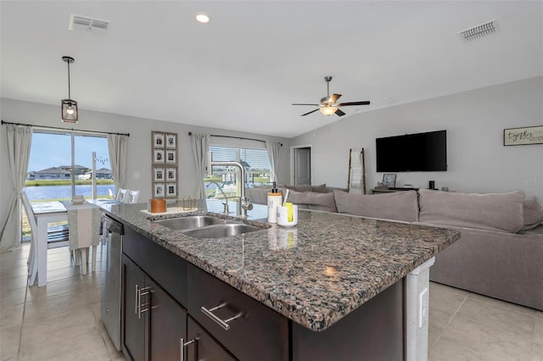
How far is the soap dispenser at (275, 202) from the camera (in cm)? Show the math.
Edge pixels: (274, 180), (274, 223)
Real size ≈ 23.1 cm
Apparent size = 223 − 180 = 43 px
Focal length ≈ 260 px
Distance = focal length × real size / apparent size = 260 × 23.1 / 43 = 139.7 cm
